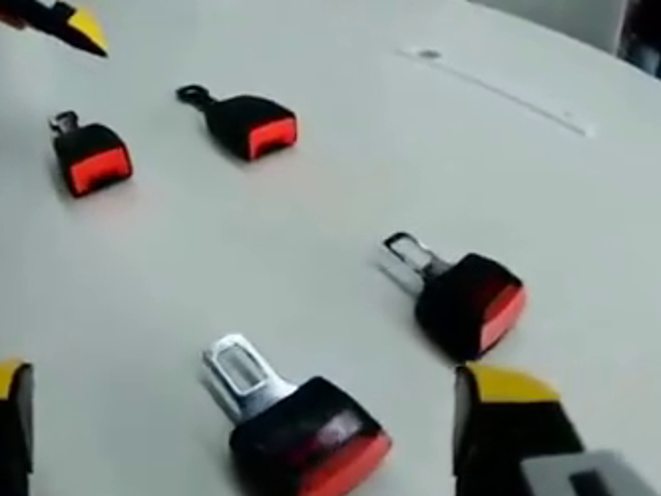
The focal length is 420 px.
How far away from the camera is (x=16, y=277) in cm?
20.0

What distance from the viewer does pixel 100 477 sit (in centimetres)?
13.8

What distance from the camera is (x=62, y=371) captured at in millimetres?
168

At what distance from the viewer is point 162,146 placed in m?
0.317

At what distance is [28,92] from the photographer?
38.3 centimetres

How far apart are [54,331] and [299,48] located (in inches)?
18.66

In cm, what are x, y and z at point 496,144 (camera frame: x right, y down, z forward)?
(16.3, -9.1, 37.2)

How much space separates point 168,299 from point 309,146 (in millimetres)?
180

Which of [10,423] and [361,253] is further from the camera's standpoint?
[361,253]

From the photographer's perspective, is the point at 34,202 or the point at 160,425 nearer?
the point at 160,425

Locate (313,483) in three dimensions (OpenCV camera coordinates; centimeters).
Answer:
(-0.1, 8.0, 12.7)

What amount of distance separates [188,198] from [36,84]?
341 millimetres

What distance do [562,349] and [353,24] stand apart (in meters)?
0.613

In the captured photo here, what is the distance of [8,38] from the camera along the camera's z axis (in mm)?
571

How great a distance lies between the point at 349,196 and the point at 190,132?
15.4cm

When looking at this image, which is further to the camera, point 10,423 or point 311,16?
point 311,16

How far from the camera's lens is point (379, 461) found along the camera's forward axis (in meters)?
0.142

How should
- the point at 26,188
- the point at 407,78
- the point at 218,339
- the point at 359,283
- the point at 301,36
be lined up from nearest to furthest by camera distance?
1. the point at 218,339
2. the point at 359,283
3. the point at 26,188
4. the point at 407,78
5. the point at 301,36

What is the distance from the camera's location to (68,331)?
0.603 feet

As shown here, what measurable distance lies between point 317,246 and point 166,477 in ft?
0.510

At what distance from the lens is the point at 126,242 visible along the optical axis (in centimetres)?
23.6

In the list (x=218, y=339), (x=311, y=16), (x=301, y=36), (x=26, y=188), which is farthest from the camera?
(x=311, y=16)

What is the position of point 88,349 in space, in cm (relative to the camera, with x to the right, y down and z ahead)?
(-11.6, 5.5, 18.0)
